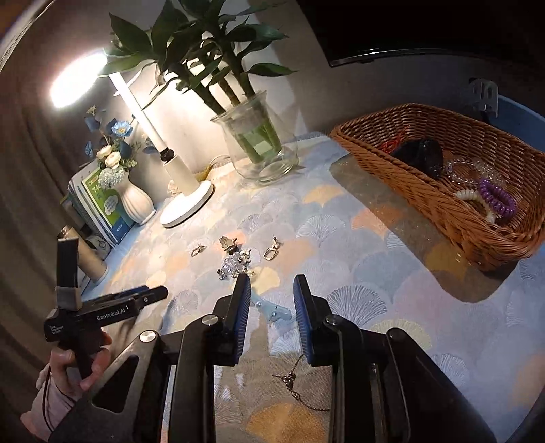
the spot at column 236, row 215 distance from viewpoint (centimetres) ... 34
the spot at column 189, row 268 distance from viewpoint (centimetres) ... 29
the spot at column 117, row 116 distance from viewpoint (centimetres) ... 47
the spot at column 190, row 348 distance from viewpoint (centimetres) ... 6
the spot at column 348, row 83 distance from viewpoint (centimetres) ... 34
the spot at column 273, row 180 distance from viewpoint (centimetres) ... 38
